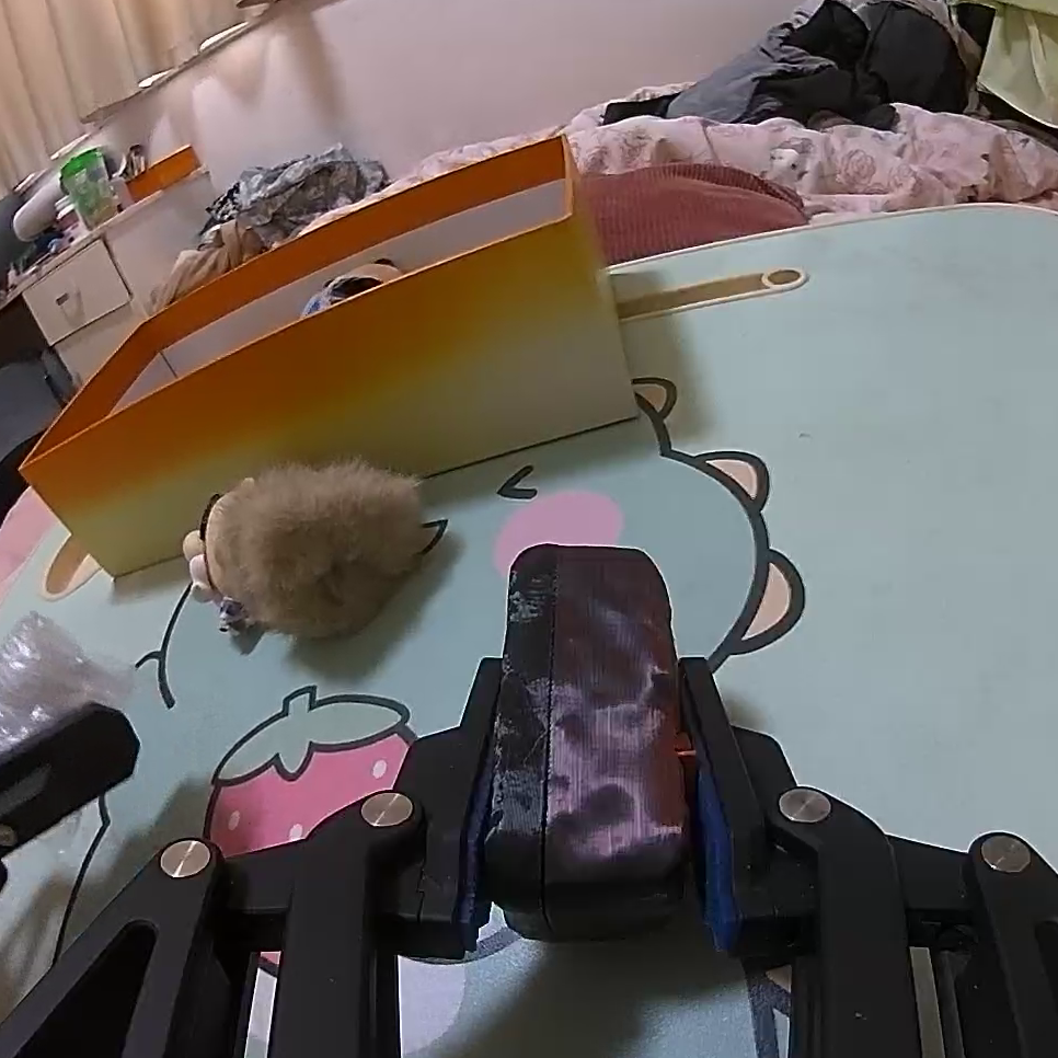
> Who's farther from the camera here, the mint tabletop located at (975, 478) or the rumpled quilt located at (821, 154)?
the rumpled quilt
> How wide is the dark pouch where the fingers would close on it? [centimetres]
2.5 centimeters
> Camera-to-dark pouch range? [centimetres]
8.1 centimeters
